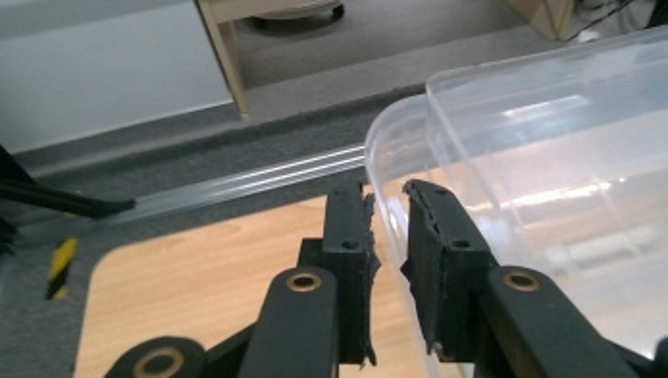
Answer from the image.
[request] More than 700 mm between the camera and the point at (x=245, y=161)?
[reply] Yes.
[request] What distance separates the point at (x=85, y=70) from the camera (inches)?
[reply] 46.7 in.
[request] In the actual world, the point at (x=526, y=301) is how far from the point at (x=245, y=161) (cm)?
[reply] 127.5 cm.
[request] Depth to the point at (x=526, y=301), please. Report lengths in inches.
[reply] 2.6 in.
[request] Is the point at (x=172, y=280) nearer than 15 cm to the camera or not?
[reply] No.
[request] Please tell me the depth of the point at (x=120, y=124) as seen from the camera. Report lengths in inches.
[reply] 52.9 in.
